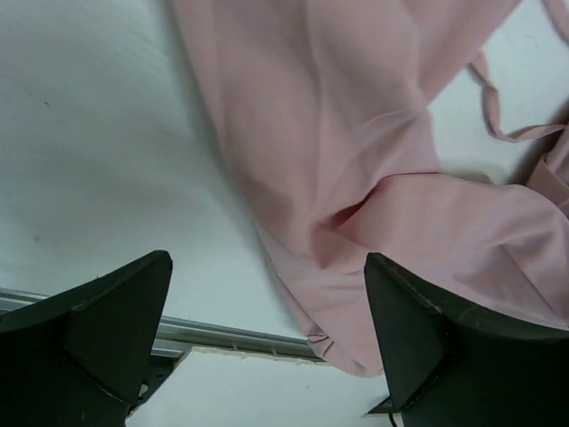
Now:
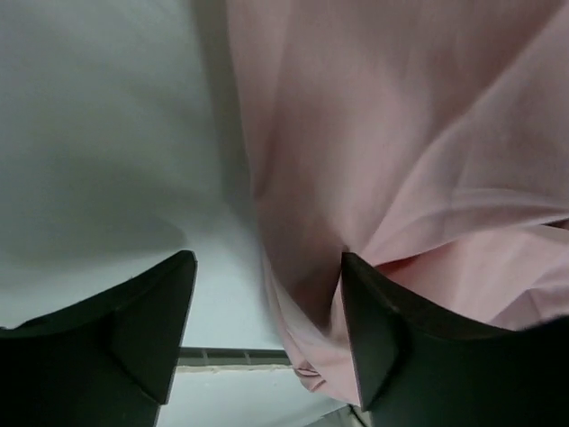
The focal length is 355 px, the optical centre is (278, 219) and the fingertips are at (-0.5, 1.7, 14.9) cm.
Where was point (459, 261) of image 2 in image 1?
[396, 203]
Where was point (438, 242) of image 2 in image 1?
[370, 184]
